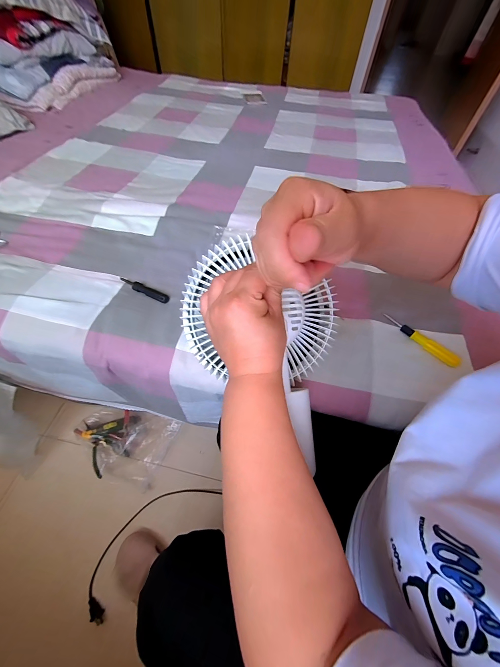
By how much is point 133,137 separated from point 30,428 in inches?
39.79

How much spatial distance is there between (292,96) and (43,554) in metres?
2.013

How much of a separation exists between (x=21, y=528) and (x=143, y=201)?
0.870 m

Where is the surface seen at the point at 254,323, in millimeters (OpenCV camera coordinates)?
(4, -9, 217)

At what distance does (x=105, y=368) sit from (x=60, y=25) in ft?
5.082

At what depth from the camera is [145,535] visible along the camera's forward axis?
0.619 meters

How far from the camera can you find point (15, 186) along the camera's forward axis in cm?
71.6

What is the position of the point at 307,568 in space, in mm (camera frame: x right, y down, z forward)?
(35, 141, 155)

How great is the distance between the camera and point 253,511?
6.78 inches

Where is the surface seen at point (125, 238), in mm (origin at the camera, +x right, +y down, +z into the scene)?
(-298, -227, 620)

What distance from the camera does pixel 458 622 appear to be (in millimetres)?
132

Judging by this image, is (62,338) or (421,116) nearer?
(62,338)

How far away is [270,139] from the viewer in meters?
1.004

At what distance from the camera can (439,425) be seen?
8.93 inches

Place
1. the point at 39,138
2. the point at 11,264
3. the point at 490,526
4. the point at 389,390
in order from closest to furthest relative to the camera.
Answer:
the point at 490,526, the point at 389,390, the point at 11,264, the point at 39,138

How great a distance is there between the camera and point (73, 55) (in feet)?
3.714

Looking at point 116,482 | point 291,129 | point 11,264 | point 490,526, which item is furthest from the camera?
point 291,129

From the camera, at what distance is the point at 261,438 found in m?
0.198

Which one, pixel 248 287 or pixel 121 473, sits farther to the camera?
pixel 121 473

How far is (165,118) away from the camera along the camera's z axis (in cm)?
106.8

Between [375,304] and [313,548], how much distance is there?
0.453 m

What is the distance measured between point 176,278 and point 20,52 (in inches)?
49.71

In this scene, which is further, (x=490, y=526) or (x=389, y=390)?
(x=389, y=390)
